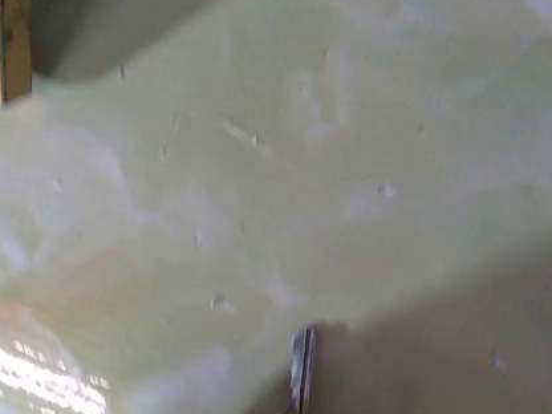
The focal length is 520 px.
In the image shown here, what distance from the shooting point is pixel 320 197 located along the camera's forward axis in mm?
102

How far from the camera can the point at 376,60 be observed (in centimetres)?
10.5

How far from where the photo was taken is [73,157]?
106mm

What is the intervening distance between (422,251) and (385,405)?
0.101 ft

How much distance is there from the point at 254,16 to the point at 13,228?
0.065 m

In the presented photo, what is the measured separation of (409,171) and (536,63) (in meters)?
0.033

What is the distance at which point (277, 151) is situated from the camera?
10.4 centimetres

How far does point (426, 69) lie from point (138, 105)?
0.058 metres

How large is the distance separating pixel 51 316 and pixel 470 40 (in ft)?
0.328

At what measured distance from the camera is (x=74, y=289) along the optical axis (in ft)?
0.337

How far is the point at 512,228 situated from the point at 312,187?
39mm

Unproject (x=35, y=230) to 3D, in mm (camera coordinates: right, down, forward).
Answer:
(-49, 5, 104)

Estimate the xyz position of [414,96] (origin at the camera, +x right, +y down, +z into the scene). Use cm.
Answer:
(2.7, -2.2, 10.4)

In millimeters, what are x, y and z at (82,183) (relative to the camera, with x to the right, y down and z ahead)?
(-39, -5, 105)

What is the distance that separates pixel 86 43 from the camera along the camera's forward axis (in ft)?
0.355

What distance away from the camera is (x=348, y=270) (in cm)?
10.1

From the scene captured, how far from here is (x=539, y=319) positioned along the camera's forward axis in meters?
0.098

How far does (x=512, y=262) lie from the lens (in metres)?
0.099
